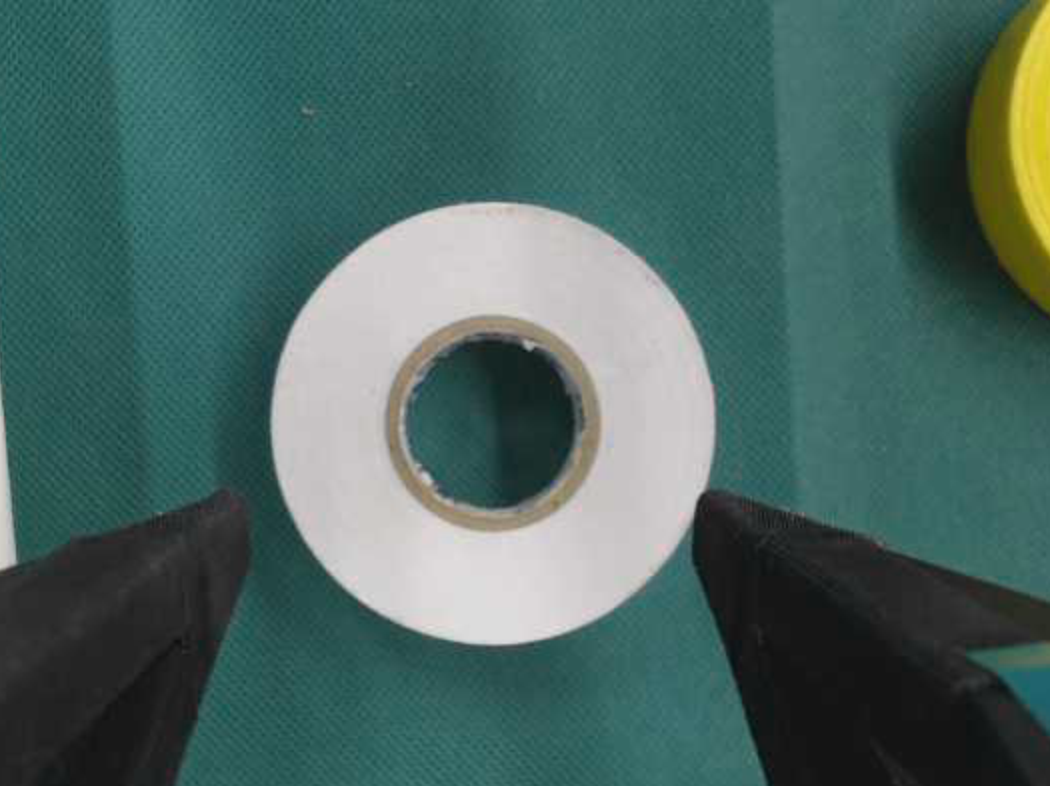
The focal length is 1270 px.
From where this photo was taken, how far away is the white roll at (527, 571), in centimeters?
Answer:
That's 21.7 cm.
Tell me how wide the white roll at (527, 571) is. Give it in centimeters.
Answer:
Just about 7.5 cm.
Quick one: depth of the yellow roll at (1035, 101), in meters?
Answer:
It's about 0.214 m away.
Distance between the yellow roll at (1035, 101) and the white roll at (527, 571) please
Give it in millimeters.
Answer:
117 mm or so.
